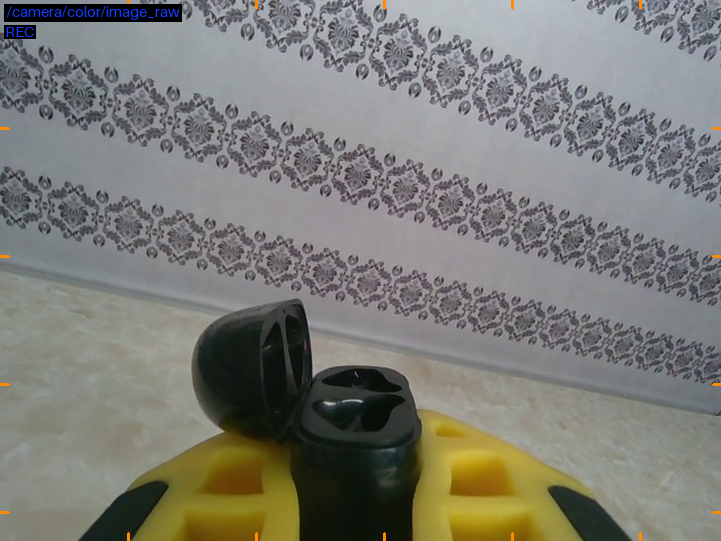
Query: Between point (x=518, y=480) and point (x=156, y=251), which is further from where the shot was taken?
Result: point (x=156, y=251)
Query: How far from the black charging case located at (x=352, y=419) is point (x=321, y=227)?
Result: roughly 0.47 m
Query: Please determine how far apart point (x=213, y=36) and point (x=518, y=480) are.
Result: roughly 0.48 m
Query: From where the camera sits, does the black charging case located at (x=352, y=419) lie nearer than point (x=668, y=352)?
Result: yep
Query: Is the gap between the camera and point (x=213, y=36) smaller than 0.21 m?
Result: nope
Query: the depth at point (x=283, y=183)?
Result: roughly 0.51 m
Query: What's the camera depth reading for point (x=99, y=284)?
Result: roughly 0.54 m
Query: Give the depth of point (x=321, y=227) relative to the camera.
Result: roughly 0.54 m
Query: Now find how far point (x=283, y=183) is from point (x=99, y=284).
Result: roughly 0.26 m
